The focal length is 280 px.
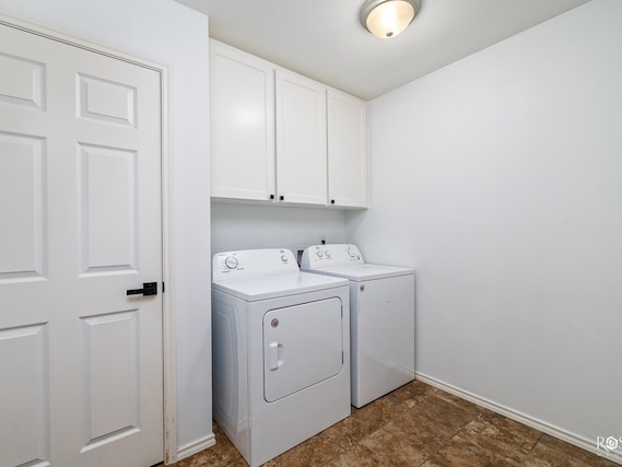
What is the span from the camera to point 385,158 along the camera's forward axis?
8.64ft

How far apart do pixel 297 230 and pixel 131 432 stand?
1833mm

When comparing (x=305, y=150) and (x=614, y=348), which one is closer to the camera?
(x=614, y=348)

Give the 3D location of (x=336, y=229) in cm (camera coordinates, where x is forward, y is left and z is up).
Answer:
(298, -25, 5)

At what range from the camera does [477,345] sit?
2072 millimetres

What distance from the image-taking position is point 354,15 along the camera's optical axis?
166cm

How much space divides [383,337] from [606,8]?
7.46 feet

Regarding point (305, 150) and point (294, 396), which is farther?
point (305, 150)

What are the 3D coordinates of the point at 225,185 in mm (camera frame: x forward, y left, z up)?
(1832, 573, 320)

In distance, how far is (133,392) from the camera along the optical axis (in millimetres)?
1360

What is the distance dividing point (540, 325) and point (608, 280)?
0.42m

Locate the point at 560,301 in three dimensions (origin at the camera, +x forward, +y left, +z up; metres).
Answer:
(1.75, -1.46, -0.40)

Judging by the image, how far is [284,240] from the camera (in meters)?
2.57

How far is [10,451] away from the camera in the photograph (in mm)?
1082

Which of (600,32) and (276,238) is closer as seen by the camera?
(600,32)

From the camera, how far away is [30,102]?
112 centimetres

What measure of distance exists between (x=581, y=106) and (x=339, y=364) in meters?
2.05

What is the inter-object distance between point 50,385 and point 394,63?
9.23 feet

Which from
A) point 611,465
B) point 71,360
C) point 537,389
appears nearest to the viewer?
point 71,360

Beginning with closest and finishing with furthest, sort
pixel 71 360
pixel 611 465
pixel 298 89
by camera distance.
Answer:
pixel 71 360
pixel 611 465
pixel 298 89

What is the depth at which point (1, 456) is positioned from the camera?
1069 mm

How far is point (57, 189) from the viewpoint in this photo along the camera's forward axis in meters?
1.18

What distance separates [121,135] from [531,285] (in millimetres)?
2501
